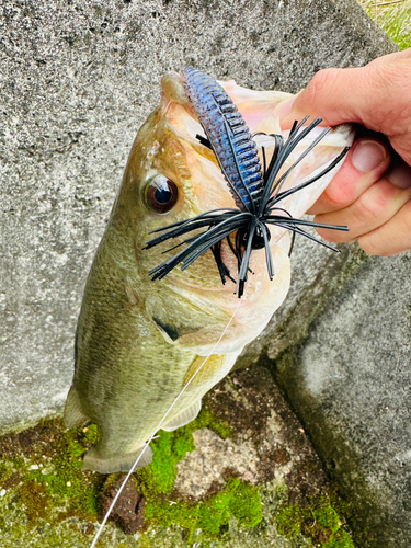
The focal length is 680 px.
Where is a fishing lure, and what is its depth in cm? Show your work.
Position in the image: (241, 185)
Endpoints: (221, 87), (239, 297)
Apparent size = sqrt((239 - 221)**2 + (297 - 87)**2) = 211 px
Physical size ~ 8.8 cm
Distance from the camera = focal length * physical size / apparent size = 680 * 8.8 / 211 = 28.4 cm
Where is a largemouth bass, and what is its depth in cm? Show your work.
Position in the image: (190, 299)
Endpoints: (98, 470), (259, 92)
Apparent size = sqrt((259 - 98)**2 + (470 - 92)**2) = 411 px
Physical size ~ 21.2 cm
Distance from the camera = focal length * physical size / apparent size = 680 * 21.2 / 411 = 35.1 cm
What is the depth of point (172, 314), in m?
0.357
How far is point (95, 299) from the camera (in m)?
0.393
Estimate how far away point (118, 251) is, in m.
0.360
